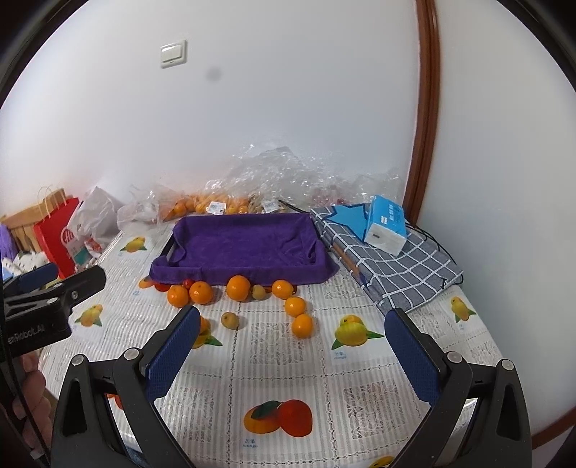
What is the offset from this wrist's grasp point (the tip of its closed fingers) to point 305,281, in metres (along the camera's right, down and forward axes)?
(0.023, 0.029, 0.268)

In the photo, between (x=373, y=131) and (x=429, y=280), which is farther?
(x=373, y=131)

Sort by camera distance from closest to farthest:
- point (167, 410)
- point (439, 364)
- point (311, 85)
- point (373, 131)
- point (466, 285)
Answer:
point (439, 364)
point (167, 410)
point (466, 285)
point (311, 85)
point (373, 131)

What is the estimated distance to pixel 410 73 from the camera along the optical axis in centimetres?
48.0

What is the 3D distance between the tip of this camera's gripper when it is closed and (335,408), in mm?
196

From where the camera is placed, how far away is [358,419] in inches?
7.94

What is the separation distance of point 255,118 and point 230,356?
23.95 inches

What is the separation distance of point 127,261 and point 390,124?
85.1 centimetres

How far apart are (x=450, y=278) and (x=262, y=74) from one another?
70.8 centimetres

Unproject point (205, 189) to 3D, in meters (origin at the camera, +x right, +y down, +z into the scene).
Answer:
(-0.268, -0.171, 0.636)

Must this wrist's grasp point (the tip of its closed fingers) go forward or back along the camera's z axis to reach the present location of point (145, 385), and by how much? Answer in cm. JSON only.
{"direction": "back", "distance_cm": 7.5}

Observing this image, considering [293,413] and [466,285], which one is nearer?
[293,413]

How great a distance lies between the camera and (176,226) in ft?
1.601

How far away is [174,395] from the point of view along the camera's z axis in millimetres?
212

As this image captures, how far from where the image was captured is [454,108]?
1.399ft

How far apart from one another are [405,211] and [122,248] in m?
0.909

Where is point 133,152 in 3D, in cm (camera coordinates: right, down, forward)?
(-55.1, -32.2, 57.5)

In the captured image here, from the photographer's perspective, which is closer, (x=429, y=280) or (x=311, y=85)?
(x=429, y=280)

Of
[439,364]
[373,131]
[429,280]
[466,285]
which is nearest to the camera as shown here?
[439,364]

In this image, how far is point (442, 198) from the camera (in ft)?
1.879

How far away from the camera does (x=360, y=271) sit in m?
0.392

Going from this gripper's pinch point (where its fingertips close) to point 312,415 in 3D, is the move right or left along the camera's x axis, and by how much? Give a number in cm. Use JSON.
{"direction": "right", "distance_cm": 2.4}

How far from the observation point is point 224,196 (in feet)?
2.053

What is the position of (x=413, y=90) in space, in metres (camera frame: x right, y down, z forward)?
(0.401, -0.511, 0.514)

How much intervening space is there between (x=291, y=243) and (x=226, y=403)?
1.174 ft

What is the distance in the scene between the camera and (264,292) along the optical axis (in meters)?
0.368

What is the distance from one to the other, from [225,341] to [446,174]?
0.719m
